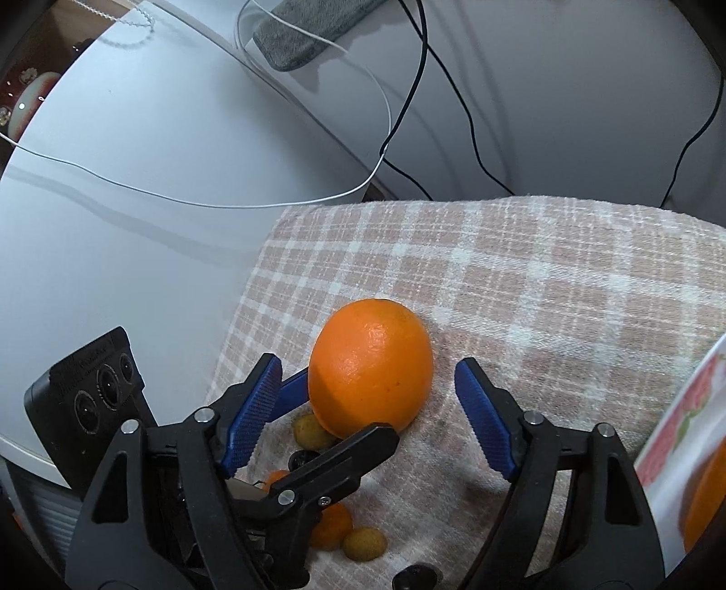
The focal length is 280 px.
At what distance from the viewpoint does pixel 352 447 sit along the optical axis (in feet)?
0.294

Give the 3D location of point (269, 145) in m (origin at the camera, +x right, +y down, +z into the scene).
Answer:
(-0.130, -0.193, 0.330)

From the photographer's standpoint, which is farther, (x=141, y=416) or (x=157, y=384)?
(x=157, y=384)

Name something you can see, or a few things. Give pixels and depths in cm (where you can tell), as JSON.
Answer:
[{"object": "patterned plate", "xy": [681, 417]}, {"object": "large orange", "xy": [370, 368], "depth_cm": 11.7}, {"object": "pink checked cloth", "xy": [544, 282], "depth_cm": 12.7}]

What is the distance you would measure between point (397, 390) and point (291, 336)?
0.470 ft

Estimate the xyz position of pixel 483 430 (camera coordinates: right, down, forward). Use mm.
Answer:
(41, 50, 82)

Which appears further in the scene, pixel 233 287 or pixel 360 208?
pixel 233 287

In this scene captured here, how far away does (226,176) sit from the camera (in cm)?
29.7

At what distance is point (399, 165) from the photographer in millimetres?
409

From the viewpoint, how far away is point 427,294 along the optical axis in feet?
0.557

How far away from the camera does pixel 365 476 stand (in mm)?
145

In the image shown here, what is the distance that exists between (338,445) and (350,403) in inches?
1.08

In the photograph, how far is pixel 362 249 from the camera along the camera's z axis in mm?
223

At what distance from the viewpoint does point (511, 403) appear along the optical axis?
0.078m

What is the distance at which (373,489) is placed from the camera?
0.138 meters

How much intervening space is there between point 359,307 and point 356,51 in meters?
0.281

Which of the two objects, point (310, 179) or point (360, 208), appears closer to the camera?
point (360, 208)

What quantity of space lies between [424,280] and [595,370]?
0.378ft
